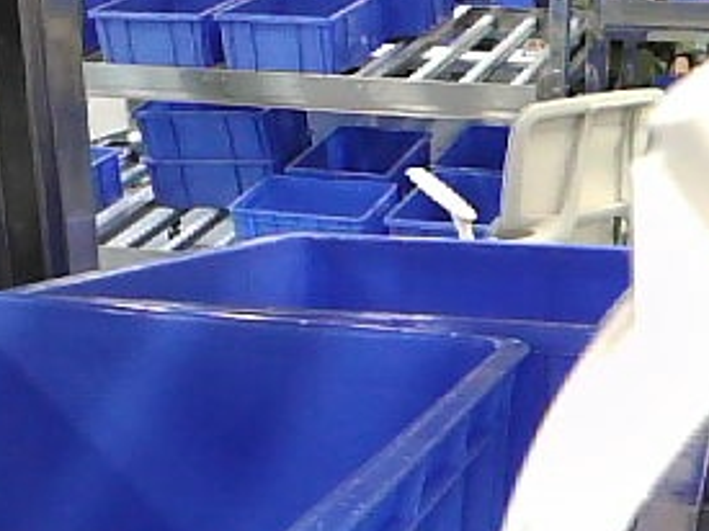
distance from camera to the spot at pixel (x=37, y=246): 872mm
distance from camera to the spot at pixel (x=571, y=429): 105mm
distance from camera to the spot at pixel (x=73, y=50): 917mm
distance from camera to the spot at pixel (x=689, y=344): 100mm
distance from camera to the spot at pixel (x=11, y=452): 699mm
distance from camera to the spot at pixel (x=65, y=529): 704mm
